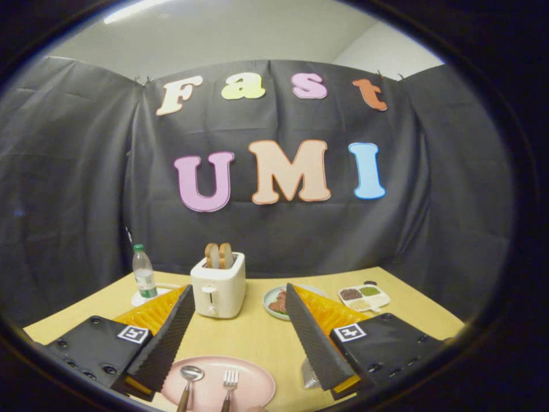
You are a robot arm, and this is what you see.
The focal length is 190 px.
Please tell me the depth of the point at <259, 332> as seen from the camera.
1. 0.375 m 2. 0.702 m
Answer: 1
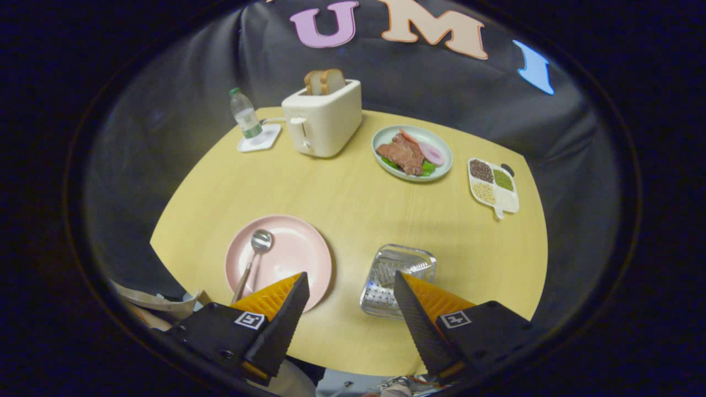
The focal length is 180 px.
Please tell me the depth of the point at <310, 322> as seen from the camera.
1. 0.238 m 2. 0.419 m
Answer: 1
